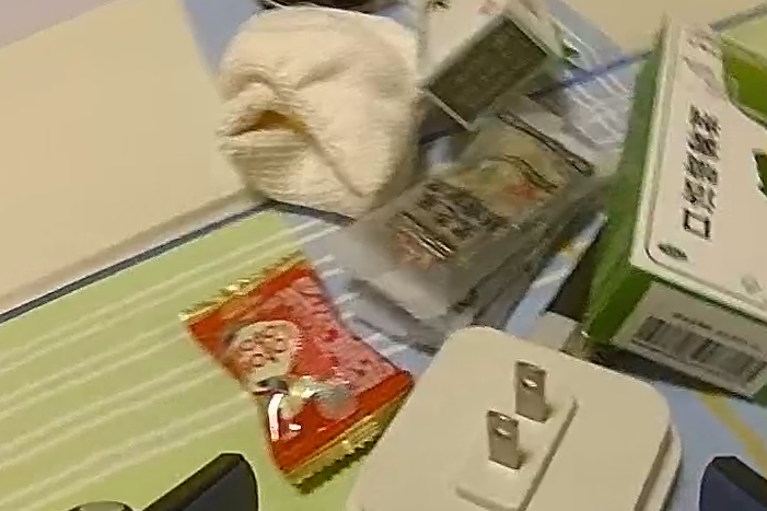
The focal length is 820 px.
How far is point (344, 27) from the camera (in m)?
0.249
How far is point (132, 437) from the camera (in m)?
0.202
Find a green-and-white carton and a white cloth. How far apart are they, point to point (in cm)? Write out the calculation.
Green-and-white carton: pixel (711, 281), depth ≈ 18.1 cm
White cloth: pixel (316, 84), depth ≈ 23.2 cm
Difference in the image plane ≈ 11.6 cm
Depth difference = 23.2 − 18.1 = 5.1 cm
Straight-line distance = √(difference in the image plane² + depth difference²) = √(11.6² + 5.1²) = 12.7 cm
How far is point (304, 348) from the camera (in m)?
0.202
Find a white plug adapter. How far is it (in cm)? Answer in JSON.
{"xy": [511, 499], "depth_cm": 15.5}
